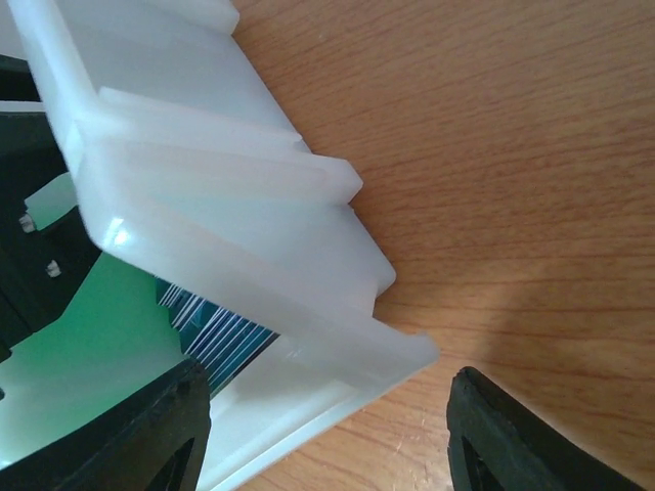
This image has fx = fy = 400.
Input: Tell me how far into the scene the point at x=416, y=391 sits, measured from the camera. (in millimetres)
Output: The camera is 116 millimetres from the point at x=416, y=391.
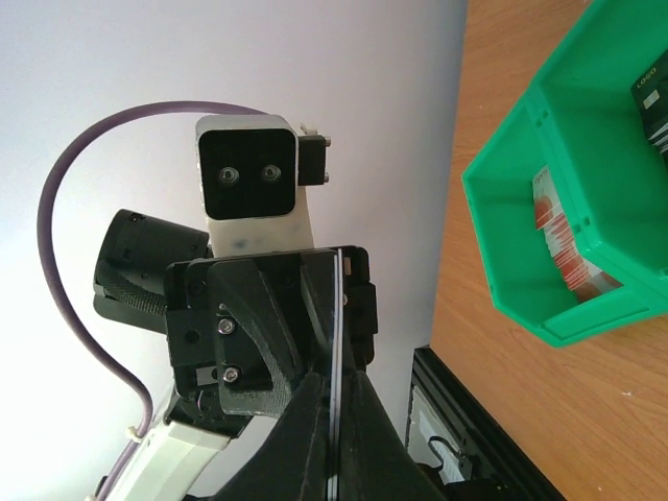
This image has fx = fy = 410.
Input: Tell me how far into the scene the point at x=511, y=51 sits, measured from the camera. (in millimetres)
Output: The camera is 455 millimetres from the point at x=511, y=51.
